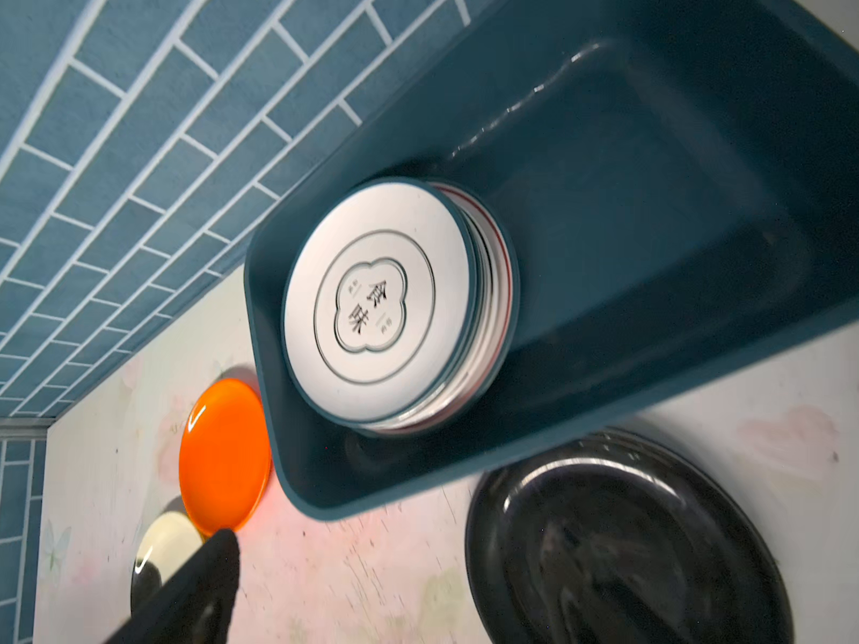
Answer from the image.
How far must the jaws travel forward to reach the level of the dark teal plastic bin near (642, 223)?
17.5 centimetres
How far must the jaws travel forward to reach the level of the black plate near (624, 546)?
7.1 centimetres
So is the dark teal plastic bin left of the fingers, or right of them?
right
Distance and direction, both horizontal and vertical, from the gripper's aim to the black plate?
right by 13.9 centimetres / down by 10.6 centimetres
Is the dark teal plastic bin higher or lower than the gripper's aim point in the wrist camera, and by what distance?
up by 4.4 centimetres
